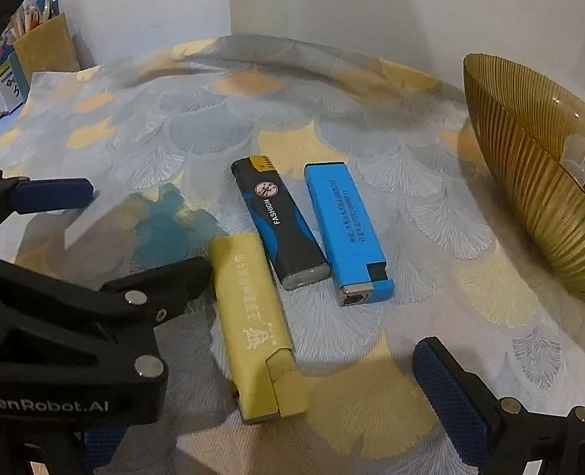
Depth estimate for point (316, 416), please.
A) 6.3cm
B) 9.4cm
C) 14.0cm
B) 9.4cm
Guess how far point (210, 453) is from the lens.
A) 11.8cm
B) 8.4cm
B) 8.4cm
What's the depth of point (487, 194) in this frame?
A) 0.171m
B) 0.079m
A) 0.171m
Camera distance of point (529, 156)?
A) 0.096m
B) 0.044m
A) 0.096m
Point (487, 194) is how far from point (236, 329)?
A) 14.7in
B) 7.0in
B) 7.0in
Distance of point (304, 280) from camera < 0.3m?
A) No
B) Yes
B) Yes
